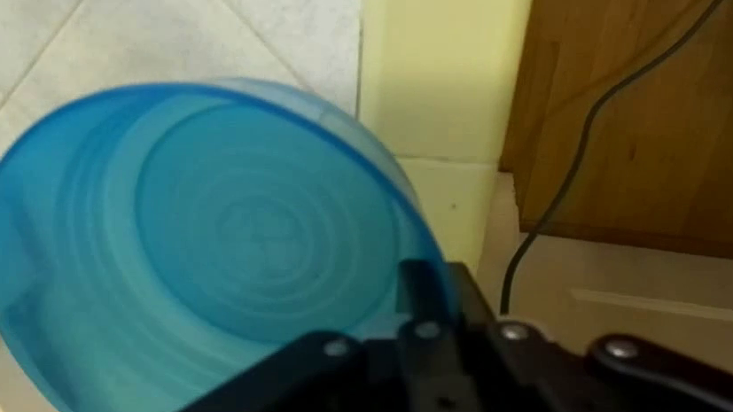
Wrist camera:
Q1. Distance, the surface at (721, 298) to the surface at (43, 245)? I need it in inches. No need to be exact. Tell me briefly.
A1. Straight line: 49 inches.

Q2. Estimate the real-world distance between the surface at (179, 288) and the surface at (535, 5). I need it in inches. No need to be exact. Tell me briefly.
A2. Looks like 38 inches.

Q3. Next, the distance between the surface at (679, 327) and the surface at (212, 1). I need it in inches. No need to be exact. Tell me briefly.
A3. About 43 inches apart.

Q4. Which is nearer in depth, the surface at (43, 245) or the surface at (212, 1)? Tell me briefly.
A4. The surface at (43, 245), I think.

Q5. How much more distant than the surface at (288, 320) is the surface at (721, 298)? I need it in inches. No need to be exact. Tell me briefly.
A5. 38 inches farther.

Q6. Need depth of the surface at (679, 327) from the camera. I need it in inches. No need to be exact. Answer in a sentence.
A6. I'd say 44 inches.

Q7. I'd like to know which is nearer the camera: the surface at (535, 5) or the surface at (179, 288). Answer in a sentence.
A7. The nearer one is the surface at (179, 288).

